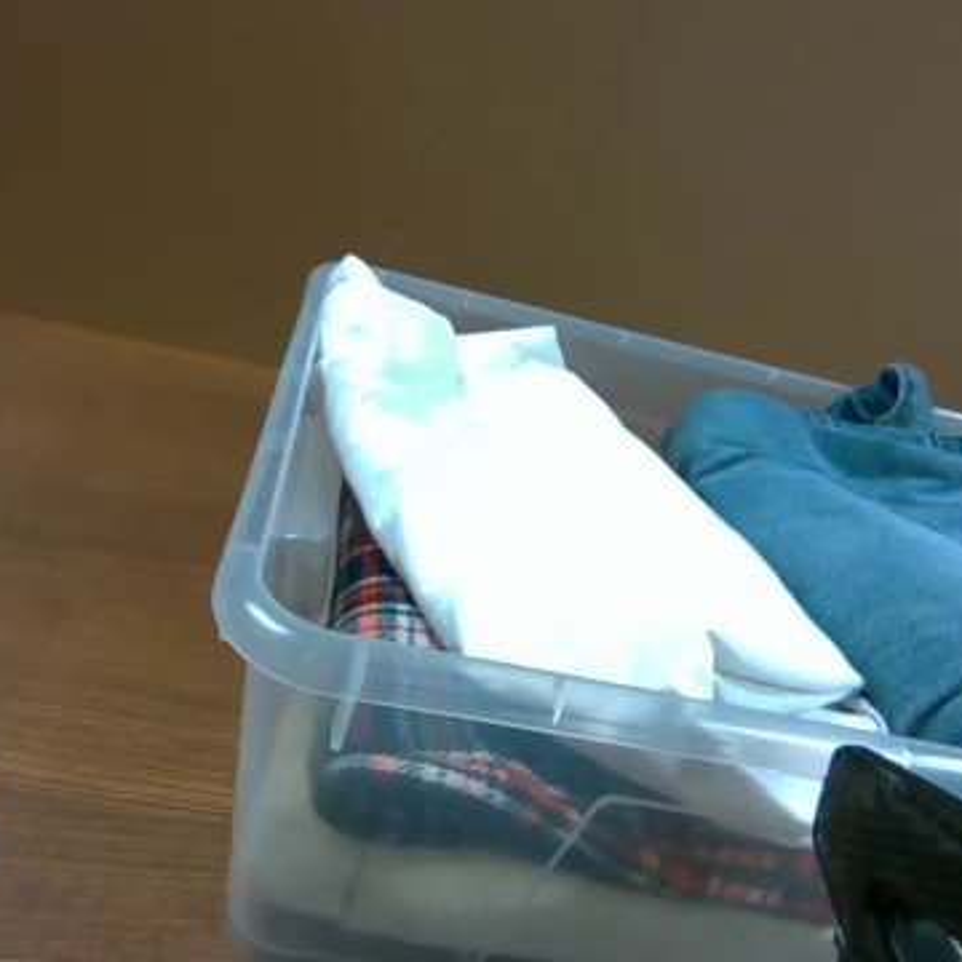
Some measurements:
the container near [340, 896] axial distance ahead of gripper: 0.083 m
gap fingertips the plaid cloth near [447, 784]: 0.106 m
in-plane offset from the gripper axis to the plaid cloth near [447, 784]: 0.010 m right / 0.075 m down
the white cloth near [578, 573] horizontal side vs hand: Right
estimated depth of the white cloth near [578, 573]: 0.248 m
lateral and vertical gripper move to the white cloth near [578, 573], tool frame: 0.049 m right / 0.060 m down
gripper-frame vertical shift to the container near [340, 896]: 0.123 m down
